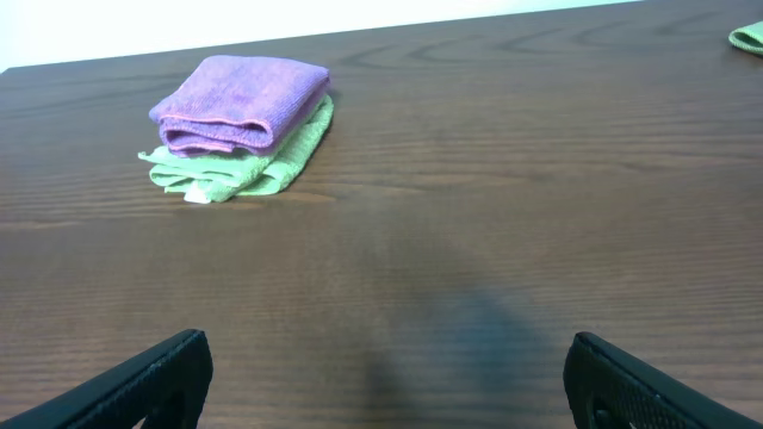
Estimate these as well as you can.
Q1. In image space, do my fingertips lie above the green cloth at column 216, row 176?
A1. No.

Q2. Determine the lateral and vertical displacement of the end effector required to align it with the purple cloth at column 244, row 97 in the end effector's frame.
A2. 116 mm left and 19 mm up.

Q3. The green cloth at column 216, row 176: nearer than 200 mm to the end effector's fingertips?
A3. No.

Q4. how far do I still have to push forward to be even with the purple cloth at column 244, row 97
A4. 261 mm.

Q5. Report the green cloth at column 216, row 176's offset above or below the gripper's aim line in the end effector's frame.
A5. 39 mm down.

